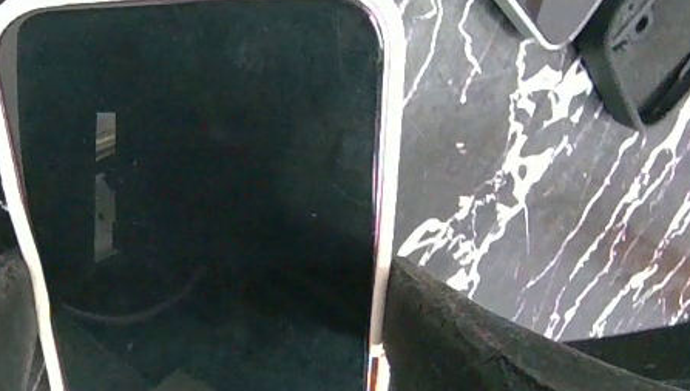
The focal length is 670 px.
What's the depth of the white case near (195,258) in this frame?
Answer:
5.4 inches
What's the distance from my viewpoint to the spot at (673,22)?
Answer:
10.4 inches
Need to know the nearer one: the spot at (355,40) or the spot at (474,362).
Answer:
the spot at (474,362)
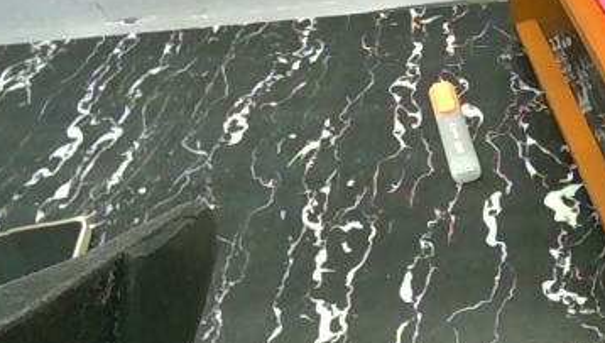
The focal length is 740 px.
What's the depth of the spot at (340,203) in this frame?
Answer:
23.2 inches
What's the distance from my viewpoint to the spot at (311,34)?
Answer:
30.8 inches
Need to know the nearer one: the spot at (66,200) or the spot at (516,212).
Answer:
the spot at (516,212)
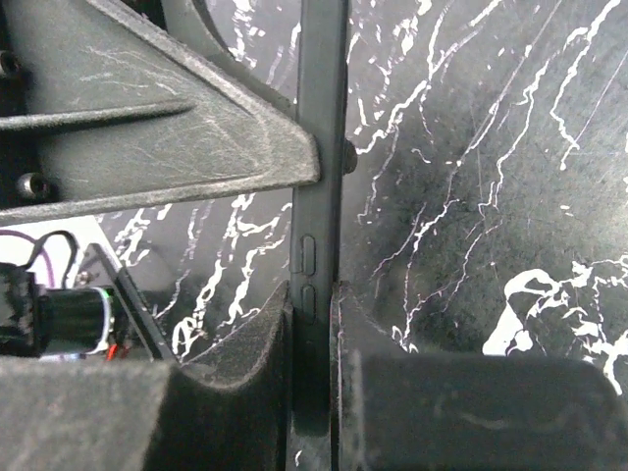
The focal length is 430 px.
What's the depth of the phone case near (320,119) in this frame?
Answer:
4.3 inches
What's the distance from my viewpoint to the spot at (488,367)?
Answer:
1.3 inches
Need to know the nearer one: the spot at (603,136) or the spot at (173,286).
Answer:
the spot at (603,136)
